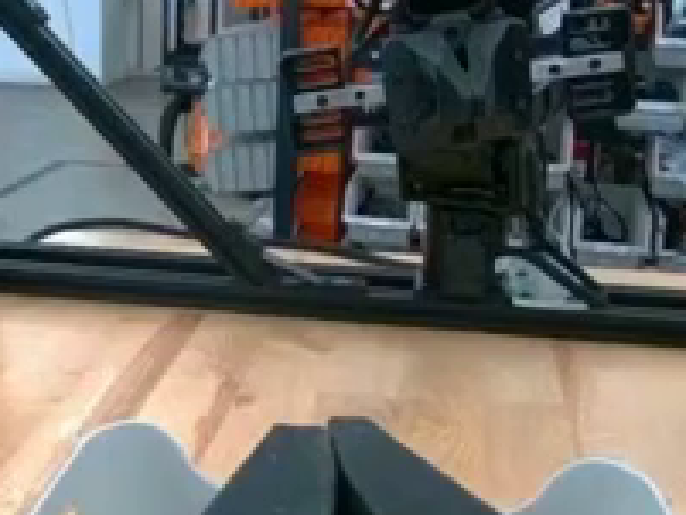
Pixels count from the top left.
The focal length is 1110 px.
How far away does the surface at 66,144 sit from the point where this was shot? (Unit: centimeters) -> 360.6 centimeters
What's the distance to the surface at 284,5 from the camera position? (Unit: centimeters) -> 263.1 centimeters
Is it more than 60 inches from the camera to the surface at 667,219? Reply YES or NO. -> YES
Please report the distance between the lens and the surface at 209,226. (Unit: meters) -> 0.763 meters
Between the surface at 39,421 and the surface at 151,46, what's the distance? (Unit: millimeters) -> 4811 millimeters
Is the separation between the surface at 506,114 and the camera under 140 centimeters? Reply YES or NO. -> YES
